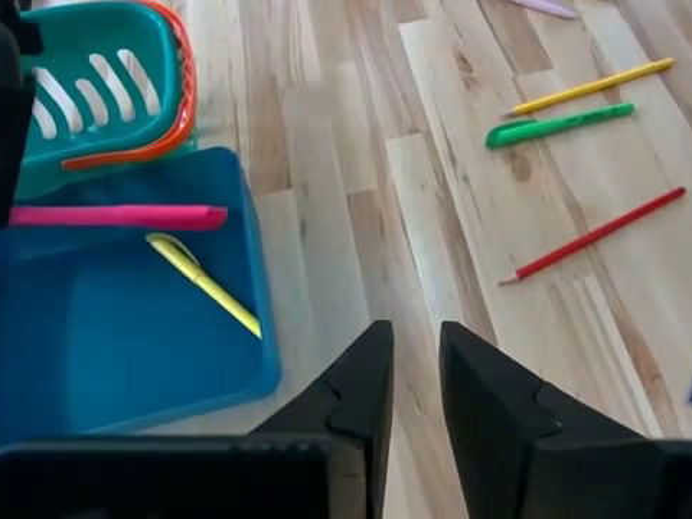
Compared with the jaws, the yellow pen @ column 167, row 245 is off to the left.
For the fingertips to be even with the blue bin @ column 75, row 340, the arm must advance 22.7 cm.
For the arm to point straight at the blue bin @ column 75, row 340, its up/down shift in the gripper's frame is 12.8 cm down.
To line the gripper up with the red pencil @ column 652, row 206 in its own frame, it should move 21.2 cm right and 3.1 cm down.
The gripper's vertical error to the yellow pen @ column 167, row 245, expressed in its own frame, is 6.3 cm down.
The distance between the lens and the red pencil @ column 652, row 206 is 38.1 cm.
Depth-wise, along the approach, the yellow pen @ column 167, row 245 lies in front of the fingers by 27.1 cm.
